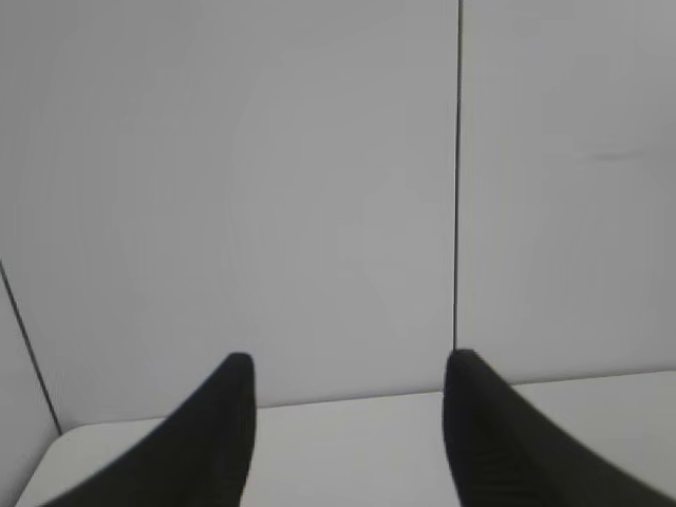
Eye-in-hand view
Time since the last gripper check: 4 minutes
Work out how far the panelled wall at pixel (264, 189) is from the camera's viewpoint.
45.8 centimetres
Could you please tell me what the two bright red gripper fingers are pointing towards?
The gripper fingers are black, not red.
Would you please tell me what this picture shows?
Two dark gripper fingers reach in from the bottom of the view over an empty pale surface, with plain light grey panels behind it.
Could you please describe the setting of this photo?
It shows a plain, pale surface in front of a light grey wall made of panels.
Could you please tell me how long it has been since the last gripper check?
4 minutes
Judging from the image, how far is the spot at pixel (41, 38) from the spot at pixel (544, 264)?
47.8 centimetres
